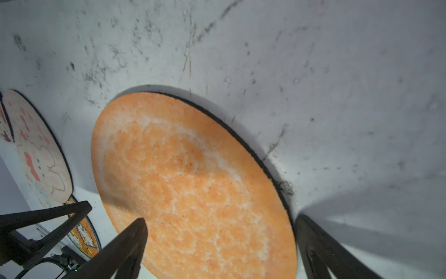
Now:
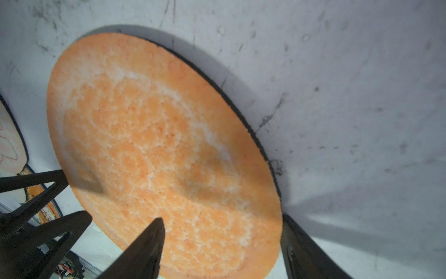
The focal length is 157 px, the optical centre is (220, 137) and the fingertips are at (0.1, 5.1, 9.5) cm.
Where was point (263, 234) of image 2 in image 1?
[279, 248]
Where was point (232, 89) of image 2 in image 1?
[241, 124]
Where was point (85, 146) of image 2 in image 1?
[119, 179]
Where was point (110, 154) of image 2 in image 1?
[139, 184]
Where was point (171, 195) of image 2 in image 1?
[193, 217]
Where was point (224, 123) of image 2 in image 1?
[231, 150]
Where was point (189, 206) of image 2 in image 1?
[209, 226]
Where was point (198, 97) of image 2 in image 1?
[209, 133]
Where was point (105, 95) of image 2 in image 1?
[135, 137]
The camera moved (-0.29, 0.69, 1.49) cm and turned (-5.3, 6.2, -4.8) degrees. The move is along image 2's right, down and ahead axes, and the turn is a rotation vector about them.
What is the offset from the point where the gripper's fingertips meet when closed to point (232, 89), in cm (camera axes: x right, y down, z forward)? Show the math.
In image 1: (241, 124)
Lens distortion: small, but non-square pixels can throw off triangulation
Estimated depth ≈ 7.8 cm
Right of the camera ≈ 0.6 cm
Down from the camera ≈ -2.2 cm
Offset = (right, down, depth) − fingertips = (0.6, -2.2, 7.8) − (0.1, 5.1, 9.5) = (0.5, -7.3, -1.7) cm
Between the fingers? no
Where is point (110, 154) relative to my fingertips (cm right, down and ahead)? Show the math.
In image 1: (139, 184)
Lens distortion: small
With the camera's turn undone = (139, 184) rotated by (5.3, -6.2, 4.8) degrees = (115, 163)
Disparity in y = 163 − 154 = 9 px, too small to triangulate
Estimated depth ≈ 12.1 cm
Right of the camera = (x − centre x) × depth / focal length = (110 − 220) × 12.1 / 157 = -8.5 cm
Down from the camera = (y − centre y) × depth / focal length = (154 − 137) × 12.1 / 157 = 1.3 cm
Offset = (right, down, depth) − fingertips = (-8.5, 1.3, 12.1) − (0.1, 5.1, 9.5) = (-8.6, -3.8, 2.6) cm
Between the fingers? no
